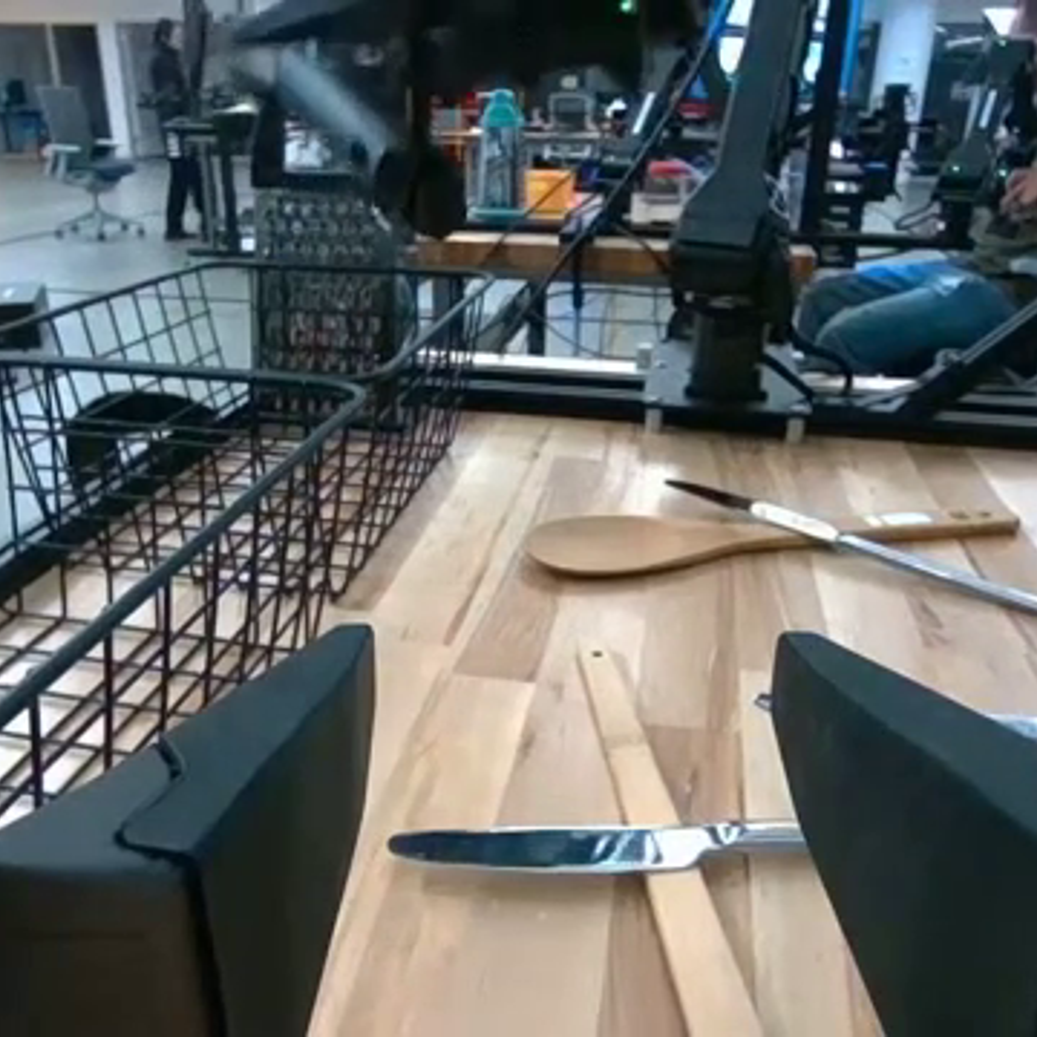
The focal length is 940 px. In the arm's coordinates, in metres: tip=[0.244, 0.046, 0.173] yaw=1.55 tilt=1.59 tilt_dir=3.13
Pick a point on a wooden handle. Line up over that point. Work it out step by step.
Wooden handle: pixel (710, 983)
Spot straight below the gripper: below the image
Gap right in the image ~ 0.052 m
Gap up in the image ~ 0.113 m
Image right, in the arm's axes = (cos(yaw), sin(yaw)) = (cos(1.55), sin(1.55)) = (0.021, 1.000)
Image up, in the arm's axes = (-sin(yaw), cos(yaw)) = (-1.000, 0.021)
Move = gap right * image right + gap up * image up = 0.052 * (0.021, 1.000) + 0.113 * (-1.000, 0.021) = (-0.112, 0.054) m
Goal = tip + move = (0.244, 0.046) + (-0.112, 0.054) = (0.132, 0.100) m
Distance to move = sqrt((-0.112)**2 + 0.054**2) = 0.124 m
Lined up to begin with (within 0.02 m)? 0.124 >= 0.02, so no
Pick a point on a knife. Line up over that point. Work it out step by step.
Knife: pixel (600, 848)
Spot straight below the gripper: below the image
Gap right in the image ~ 0.025 m
Gap up in the image ~ 0.164 m
Image right, in the arm's axes = (cos(yaw), sin(yaw)) = (cos(1.55), sin(1.55)) = (0.021, 1.000)
Image up, in the arm's axes = (-sin(yaw), cos(yaw)) = (-1.000, 0.021)
Move = gap right * image right + gap up * image up = 0.025 * (0.021, 1.000) + 0.164 * (-1.000, 0.021) = (-0.163, 0.028) m
Goal = tip + move = (0.244, 0.046) + (-0.163, 0.028) = (0.081, 0.074) m
Distance to move = sqrt((-0.163)**2 + 0.028**2) = 0.165 m
Lined up to begin with (within 0.02 m)? 0.165 >= 0.02, so no
